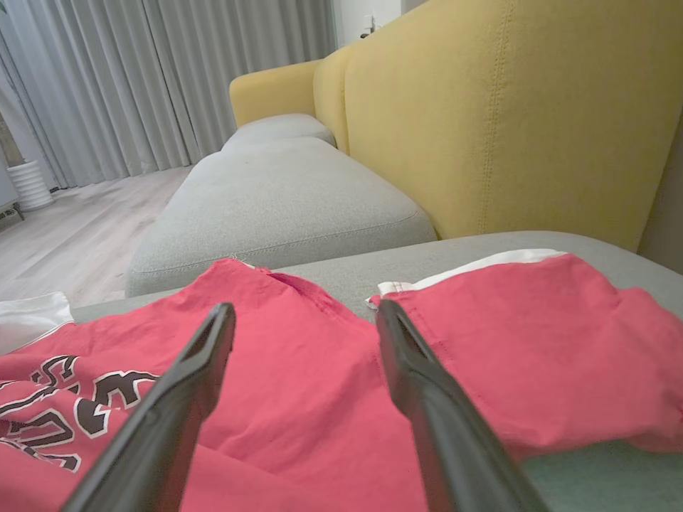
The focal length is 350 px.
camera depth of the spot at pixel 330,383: 0.213 m
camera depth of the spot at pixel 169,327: 0.287 m
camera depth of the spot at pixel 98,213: 2.214 m
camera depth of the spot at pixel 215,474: 0.160 m
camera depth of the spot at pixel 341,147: 1.686 m
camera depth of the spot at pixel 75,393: 0.217 m
